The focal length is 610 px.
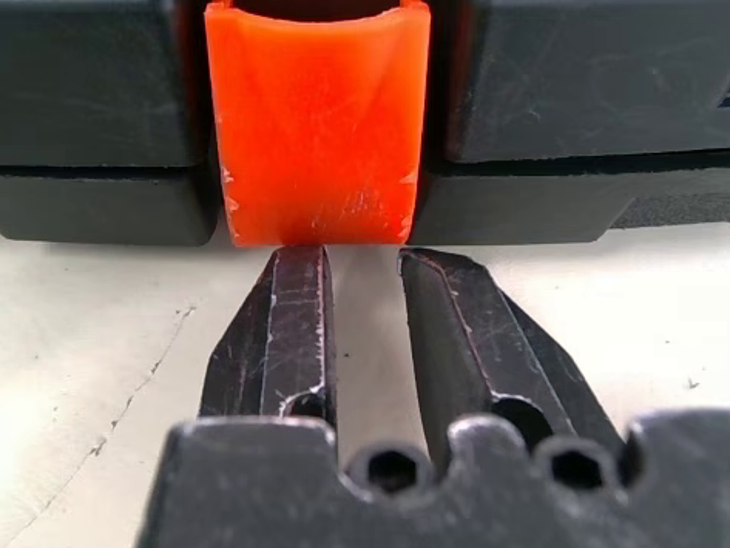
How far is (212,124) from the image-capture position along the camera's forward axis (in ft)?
0.276

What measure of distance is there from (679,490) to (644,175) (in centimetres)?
5.0

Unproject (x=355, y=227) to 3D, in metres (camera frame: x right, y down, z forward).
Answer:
(-0.001, -0.007, 0.088)

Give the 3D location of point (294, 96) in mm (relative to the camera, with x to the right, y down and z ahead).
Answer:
(-9, -22, 72)

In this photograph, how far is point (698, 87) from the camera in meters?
0.074

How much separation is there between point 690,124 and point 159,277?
9.2cm

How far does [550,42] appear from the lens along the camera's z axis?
0.221ft

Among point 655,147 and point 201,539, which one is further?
point 655,147

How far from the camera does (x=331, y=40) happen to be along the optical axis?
6.8 centimetres

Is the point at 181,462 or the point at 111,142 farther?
the point at 111,142

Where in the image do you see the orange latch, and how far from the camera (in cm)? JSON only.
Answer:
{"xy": [315, 124], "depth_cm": 7.5}

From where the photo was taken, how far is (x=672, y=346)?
0.113 meters

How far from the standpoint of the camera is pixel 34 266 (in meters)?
0.116

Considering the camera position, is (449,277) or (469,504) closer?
(469,504)

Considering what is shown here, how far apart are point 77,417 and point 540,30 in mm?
96

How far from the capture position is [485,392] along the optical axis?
6.7 centimetres

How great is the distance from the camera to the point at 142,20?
0.063m

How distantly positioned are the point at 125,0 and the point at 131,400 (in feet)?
0.232
